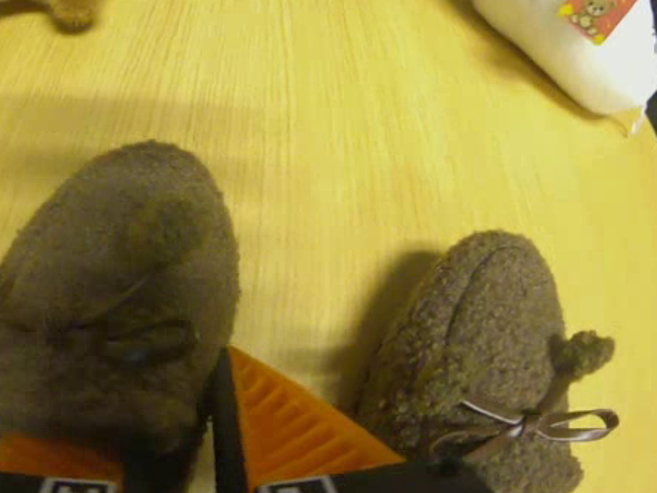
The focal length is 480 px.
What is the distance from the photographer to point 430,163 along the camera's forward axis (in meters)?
0.269

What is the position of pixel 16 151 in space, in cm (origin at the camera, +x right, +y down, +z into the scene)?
(-14.9, -4.9, 19.4)

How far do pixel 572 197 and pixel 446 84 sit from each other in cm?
12.3

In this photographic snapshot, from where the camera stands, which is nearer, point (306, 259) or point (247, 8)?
point (306, 259)

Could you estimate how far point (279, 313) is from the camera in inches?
8.06

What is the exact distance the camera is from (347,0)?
1.038ft

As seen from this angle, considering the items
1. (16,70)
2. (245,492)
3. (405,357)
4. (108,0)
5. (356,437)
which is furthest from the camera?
(108,0)

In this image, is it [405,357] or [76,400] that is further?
[405,357]

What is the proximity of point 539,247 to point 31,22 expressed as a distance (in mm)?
347

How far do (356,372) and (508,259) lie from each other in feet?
0.270

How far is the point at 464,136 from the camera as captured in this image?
0.289 m

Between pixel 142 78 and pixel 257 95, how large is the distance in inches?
2.57

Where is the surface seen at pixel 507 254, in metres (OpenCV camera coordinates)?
(0.073, 0.006, 0.189)

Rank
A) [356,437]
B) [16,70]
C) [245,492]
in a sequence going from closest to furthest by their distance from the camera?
[245,492] < [356,437] < [16,70]

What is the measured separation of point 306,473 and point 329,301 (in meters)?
0.124

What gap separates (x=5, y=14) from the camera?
0.726 ft

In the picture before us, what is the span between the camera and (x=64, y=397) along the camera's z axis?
0.099m

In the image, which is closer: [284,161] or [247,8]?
[284,161]

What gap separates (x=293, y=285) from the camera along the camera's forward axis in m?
0.213

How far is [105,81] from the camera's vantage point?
8.85 inches

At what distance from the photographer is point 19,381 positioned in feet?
0.324

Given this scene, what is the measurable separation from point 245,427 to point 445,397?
0.070m

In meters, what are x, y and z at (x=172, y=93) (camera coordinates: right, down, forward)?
(-0.081, -0.093, 0.235)
